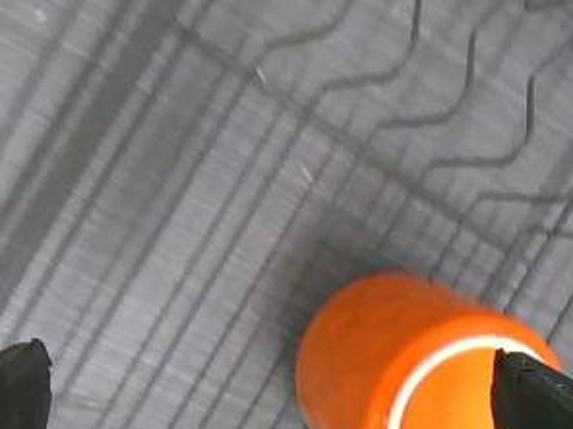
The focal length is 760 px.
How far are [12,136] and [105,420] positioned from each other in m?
0.131

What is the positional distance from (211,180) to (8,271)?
0.096 metres

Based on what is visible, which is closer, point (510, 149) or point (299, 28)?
point (299, 28)

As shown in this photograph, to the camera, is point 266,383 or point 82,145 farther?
point 266,383

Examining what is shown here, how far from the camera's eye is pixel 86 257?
329mm

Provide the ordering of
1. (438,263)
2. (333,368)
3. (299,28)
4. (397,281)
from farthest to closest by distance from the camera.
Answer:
(438,263)
(299,28)
(397,281)
(333,368)

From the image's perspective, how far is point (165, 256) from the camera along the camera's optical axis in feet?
1.112

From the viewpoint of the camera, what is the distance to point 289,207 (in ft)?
1.158

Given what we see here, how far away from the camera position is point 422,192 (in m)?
0.371

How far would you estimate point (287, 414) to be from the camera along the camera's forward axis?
36.2 centimetres

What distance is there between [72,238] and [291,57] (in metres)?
0.126

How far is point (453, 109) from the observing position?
372 mm

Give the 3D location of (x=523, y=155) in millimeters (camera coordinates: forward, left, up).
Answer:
(384, -119, 29)

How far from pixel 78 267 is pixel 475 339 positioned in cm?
17.1

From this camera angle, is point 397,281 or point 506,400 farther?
point 397,281

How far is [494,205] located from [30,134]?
0.731ft

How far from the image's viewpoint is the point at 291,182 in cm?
35.2

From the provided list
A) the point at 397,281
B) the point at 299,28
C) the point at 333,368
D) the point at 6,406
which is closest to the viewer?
the point at 6,406

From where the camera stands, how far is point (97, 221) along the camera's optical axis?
32.9cm

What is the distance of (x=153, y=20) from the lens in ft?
1.079

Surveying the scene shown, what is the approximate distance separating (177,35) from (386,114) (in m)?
0.103

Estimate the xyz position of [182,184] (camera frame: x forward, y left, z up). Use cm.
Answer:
(33.8, 4.6, 1.3)

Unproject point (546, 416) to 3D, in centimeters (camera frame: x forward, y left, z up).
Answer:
(11.5, -4.0, -3.1)
